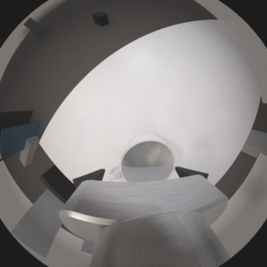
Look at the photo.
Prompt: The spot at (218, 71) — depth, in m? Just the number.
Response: 0.185

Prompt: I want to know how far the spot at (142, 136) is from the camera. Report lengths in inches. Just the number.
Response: 5.9

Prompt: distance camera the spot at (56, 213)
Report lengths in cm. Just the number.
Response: 73.0

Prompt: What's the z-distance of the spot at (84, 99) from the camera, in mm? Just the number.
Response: 191

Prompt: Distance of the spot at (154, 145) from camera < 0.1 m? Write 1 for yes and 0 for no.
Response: 0

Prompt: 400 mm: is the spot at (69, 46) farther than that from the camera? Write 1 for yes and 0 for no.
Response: 1

